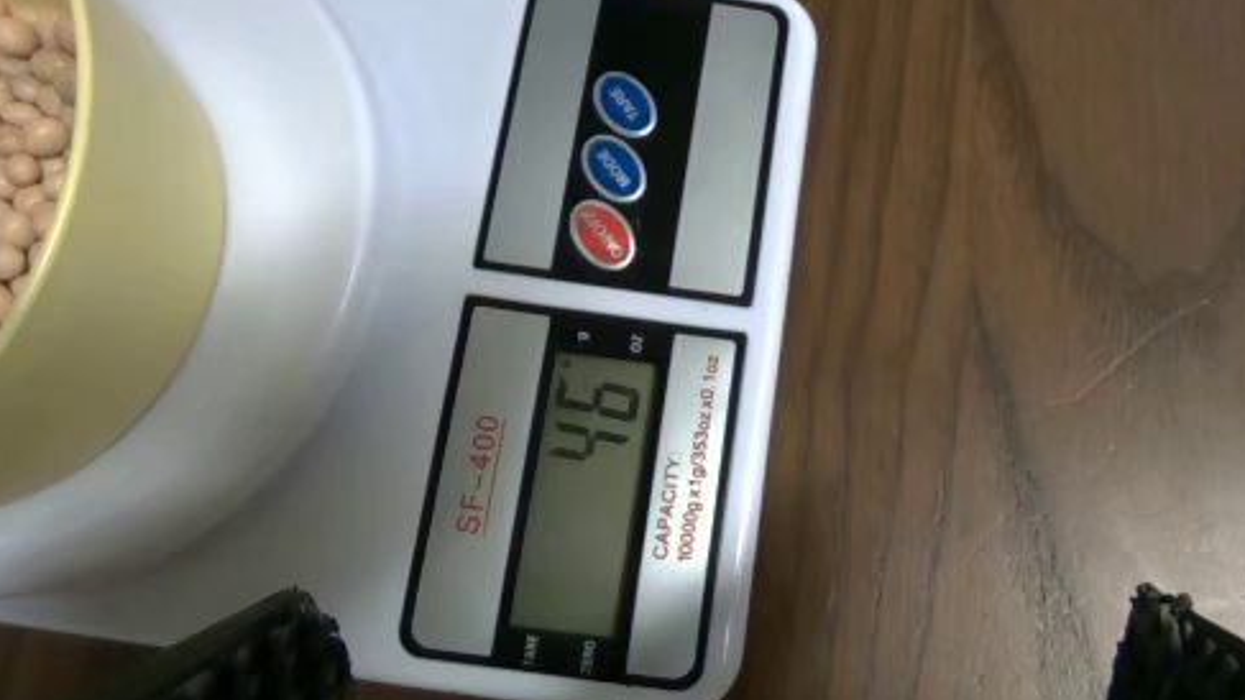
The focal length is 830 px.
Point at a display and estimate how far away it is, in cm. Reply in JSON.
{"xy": [594, 422], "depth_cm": 16.0}
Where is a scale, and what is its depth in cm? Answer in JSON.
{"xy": [448, 443], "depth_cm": 15.8}
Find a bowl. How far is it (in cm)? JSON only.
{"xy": [72, 371], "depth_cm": 11.4}
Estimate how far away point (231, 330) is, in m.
0.149
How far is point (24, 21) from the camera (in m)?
0.152
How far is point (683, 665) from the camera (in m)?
0.152
